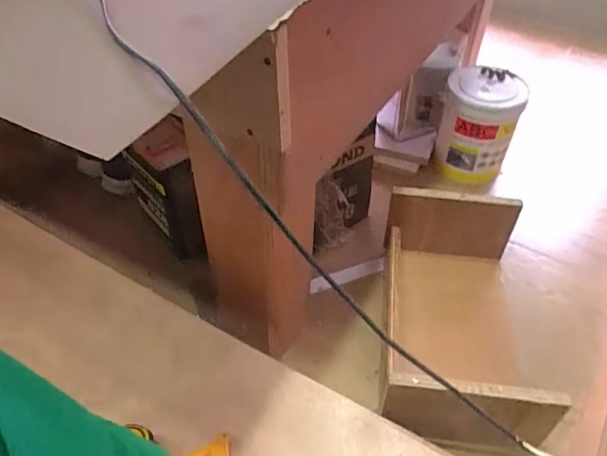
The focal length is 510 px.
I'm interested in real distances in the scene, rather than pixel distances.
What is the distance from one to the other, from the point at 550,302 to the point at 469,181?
40.2 centimetres

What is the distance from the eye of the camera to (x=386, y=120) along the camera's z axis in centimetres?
133.8

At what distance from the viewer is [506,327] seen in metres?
0.966

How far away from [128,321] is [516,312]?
0.727m

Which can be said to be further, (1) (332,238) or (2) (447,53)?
(2) (447,53)

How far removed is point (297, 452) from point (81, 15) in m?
0.507

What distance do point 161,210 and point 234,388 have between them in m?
0.431

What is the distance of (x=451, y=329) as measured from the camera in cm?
94.5

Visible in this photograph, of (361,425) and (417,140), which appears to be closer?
(361,425)

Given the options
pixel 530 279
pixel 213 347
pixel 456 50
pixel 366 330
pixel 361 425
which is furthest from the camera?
pixel 456 50

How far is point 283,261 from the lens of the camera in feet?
2.753

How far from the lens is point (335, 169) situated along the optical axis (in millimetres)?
1028

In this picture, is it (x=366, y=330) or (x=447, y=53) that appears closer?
(x=366, y=330)

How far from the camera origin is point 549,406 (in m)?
0.656

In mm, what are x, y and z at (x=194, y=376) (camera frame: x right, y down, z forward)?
(-154, 210, 722)

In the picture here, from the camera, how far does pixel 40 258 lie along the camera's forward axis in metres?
0.795

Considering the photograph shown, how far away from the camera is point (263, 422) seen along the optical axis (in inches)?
25.29

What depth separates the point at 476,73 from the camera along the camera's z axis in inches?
48.67

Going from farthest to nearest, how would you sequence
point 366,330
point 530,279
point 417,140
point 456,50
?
point 417,140 > point 456,50 > point 530,279 > point 366,330

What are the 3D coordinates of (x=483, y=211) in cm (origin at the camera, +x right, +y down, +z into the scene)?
(34.0, -3.2, 96.1)

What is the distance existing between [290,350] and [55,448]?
698mm

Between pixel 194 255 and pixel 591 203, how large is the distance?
4.531 feet

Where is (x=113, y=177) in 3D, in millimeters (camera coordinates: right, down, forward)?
(-440, -117, 1174)
